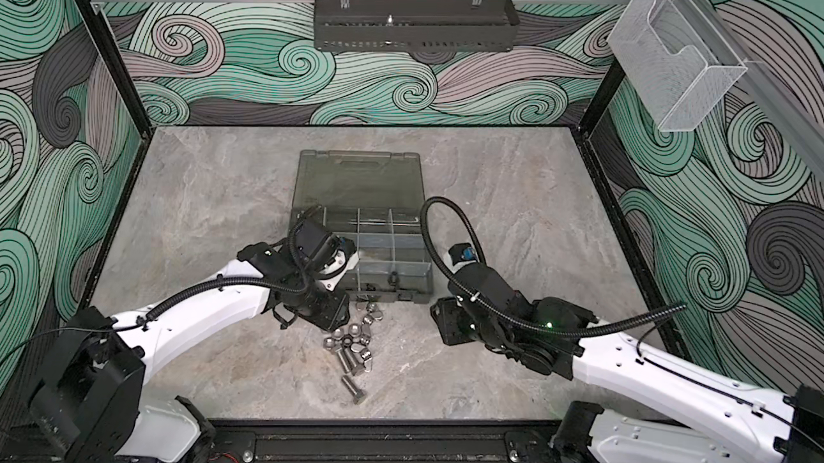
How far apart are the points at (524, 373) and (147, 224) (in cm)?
83.4
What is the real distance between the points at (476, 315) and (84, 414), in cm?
45.2
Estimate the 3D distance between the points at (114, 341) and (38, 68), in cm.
63.2
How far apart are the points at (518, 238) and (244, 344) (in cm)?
61.8
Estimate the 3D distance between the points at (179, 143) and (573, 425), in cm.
102.5
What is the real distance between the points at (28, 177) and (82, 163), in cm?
16.5
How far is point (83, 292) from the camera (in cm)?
99.2
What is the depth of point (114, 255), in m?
1.000
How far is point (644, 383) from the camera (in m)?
0.480
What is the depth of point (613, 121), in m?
1.170
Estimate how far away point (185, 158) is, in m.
1.175
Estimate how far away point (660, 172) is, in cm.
100.1
